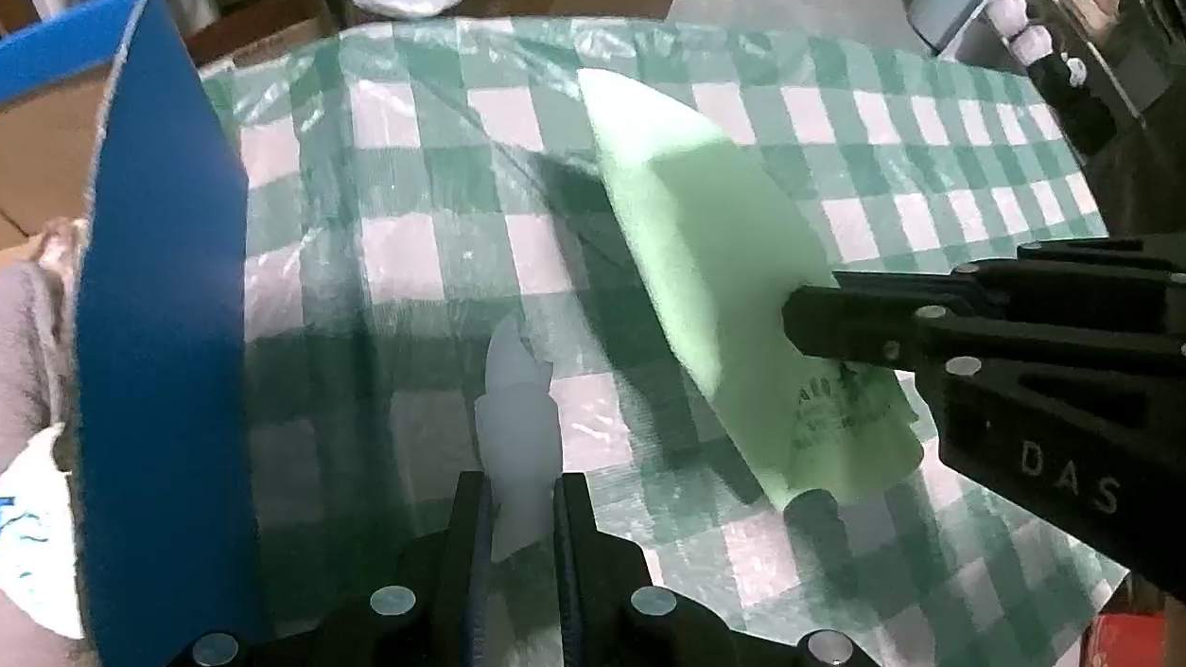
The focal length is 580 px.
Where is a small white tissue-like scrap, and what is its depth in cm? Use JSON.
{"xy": [515, 430], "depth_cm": 12.8}
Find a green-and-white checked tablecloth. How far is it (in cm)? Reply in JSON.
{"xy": [851, 156], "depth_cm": 28.1}
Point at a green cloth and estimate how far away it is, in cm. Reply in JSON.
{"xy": [709, 270], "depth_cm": 15.9}
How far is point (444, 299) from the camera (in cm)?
21.0
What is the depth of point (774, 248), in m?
0.16
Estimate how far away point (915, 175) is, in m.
0.29
